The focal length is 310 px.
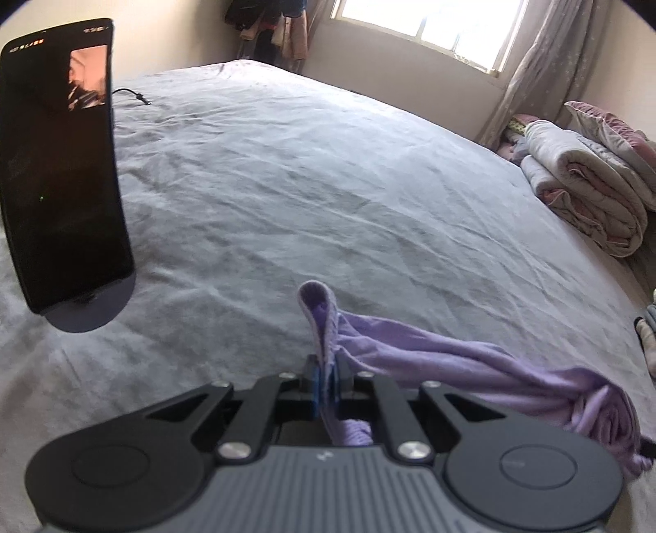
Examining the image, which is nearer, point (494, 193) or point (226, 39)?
point (494, 193)

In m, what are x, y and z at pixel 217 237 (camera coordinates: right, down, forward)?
(-0.092, -0.046, 0.255)

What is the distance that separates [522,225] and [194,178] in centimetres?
61.7

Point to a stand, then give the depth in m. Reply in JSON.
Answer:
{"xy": [98, 311], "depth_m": 0.173}

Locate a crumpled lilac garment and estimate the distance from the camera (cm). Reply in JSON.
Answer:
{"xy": [451, 364], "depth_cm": 19.3}

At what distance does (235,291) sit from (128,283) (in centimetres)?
8.5

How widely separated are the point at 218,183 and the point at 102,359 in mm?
235

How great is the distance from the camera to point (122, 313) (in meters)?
0.179

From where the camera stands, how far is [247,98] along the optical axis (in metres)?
0.691

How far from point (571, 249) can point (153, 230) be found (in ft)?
2.739

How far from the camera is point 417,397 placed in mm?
93

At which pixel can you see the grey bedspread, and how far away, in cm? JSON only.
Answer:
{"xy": [328, 197], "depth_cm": 36.2}

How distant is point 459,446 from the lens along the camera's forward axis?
62 millimetres

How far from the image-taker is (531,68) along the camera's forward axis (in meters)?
1.387

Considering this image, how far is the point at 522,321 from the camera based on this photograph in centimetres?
29.8

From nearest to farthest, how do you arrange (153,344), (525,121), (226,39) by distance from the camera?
1. (153,344)
2. (525,121)
3. (226,39)

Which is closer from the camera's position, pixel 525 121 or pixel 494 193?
pixel 494 193

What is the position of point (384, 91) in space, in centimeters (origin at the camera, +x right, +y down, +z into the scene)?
(48.5, -157.8, 204.3)

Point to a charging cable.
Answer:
[140,96]

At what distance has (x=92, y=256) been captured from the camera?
13.9cm

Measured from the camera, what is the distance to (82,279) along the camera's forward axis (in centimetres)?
13.7
